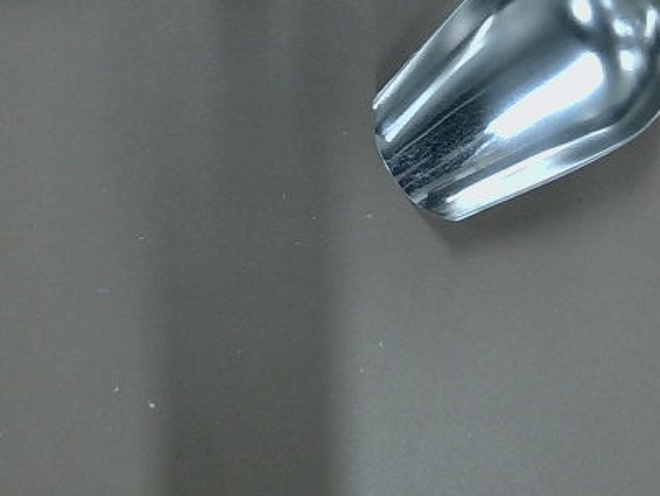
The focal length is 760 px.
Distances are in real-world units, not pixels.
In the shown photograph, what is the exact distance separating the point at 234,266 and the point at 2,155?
13.0 cm

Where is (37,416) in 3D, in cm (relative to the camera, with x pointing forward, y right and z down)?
(39.8, -14.4, 8.3)

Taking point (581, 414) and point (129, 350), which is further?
point (129, 350)

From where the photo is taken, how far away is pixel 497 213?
1.192 ft

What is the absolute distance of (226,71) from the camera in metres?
0.380

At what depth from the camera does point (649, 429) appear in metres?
0.356

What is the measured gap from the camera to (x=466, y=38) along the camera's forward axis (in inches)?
13.27

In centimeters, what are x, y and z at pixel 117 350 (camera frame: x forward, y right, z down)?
(39.2, -10.4, 5.0)

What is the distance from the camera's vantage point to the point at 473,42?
336 mm

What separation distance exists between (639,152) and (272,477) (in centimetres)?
23.8

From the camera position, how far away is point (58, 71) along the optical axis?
39.2 centimetres

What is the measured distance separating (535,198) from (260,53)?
15.3cm

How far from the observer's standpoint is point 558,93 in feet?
1.086

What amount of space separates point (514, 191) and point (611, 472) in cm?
14.2

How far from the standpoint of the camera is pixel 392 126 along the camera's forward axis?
14.02 inches

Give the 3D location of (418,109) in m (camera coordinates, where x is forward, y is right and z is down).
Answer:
(0.349, 0.041, -0.064)

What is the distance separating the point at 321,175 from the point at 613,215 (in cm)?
14.3

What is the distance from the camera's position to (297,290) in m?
0.378

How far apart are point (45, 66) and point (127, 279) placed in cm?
11.5
